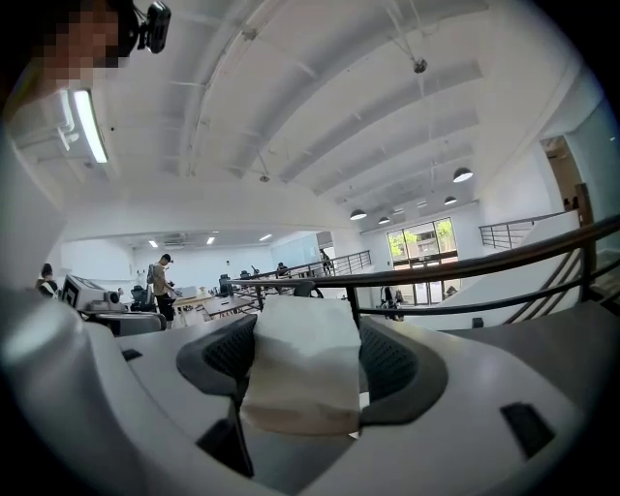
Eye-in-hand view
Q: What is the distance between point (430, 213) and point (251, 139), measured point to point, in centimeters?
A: About 700.6 centimeters apart.
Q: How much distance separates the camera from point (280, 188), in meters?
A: Maybe 4.463 meters.
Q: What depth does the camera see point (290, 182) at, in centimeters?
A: I'd estimate 469.0 centimeters.
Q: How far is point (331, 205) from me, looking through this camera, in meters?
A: 6.151 meters or so.
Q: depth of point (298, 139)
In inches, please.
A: 116.8 inches from the camera.
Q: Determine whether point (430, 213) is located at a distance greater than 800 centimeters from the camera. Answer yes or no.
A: no
